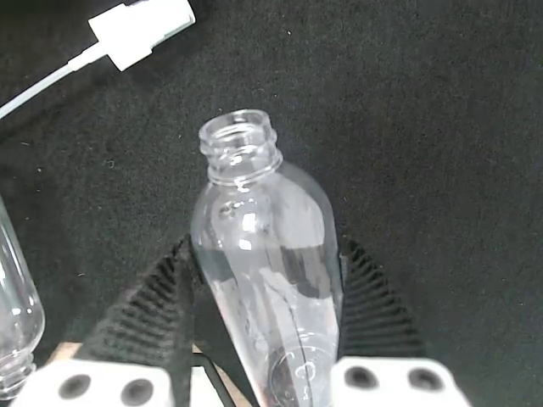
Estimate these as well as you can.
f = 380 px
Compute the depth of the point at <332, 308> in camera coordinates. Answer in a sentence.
It's roughly 13.2 centimetres from the lens.
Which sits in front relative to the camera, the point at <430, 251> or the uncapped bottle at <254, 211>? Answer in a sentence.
It's the uncapped bottle at <254, 211>.
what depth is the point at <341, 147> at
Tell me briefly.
Somewhere near 20.1 centimetres.
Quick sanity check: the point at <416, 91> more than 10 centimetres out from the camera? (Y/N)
Y
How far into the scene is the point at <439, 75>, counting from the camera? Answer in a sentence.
I'd estimate 20.1 centimetres.
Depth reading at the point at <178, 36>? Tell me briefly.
Roughly 18.3 centimetres.
